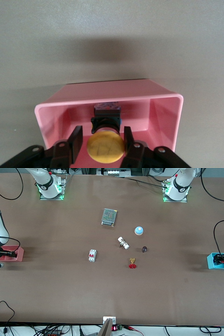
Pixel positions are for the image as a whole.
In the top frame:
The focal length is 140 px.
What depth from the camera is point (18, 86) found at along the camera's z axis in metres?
0.187

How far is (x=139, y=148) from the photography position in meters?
0.111

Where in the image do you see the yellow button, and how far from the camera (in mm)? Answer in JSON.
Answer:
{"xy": [105, 149], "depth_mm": 132}

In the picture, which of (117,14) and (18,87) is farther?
(18,87)

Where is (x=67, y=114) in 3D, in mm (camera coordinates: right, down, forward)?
(-67, 45, 203)

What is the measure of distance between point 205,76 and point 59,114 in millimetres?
220

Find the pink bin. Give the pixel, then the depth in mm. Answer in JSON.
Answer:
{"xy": [161, 112], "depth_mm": 179}

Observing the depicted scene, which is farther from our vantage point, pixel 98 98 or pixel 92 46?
pixel 92 46

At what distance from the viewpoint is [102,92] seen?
0.151 meters

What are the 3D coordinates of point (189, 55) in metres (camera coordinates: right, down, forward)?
(0.109, -0.042, 0.192)

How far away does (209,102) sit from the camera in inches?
8.83

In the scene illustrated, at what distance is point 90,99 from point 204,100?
196mm

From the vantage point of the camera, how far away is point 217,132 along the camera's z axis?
249 millimetres

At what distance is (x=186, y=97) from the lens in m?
0.216

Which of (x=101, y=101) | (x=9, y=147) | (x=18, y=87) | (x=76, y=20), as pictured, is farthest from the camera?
(x=9, y=147)

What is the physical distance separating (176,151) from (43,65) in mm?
276

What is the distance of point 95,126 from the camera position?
0.160 m

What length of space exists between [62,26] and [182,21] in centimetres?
15.3

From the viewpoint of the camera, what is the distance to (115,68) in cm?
19.0
